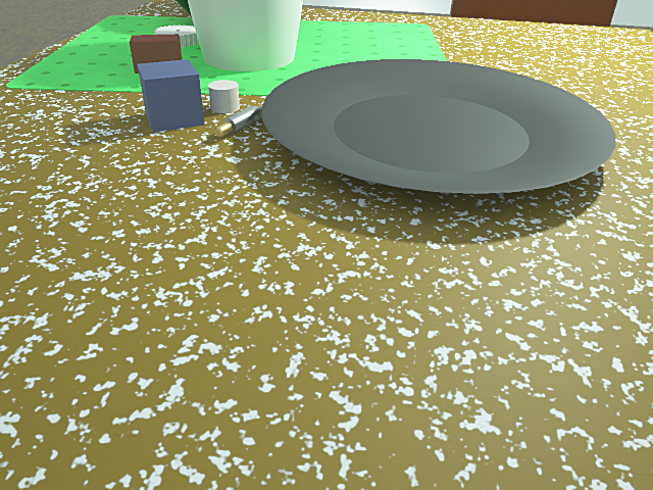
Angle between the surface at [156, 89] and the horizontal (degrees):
90
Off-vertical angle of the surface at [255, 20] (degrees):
8
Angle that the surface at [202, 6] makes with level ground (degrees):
82
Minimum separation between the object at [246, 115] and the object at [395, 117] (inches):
0.4
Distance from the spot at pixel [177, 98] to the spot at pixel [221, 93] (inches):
1.7
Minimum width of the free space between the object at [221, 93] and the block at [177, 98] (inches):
0.5
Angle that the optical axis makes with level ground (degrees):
35
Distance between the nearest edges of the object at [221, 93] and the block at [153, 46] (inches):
3.7
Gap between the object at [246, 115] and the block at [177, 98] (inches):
0.9
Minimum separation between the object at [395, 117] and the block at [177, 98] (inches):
1.9
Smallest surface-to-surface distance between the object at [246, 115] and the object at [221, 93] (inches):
0.8
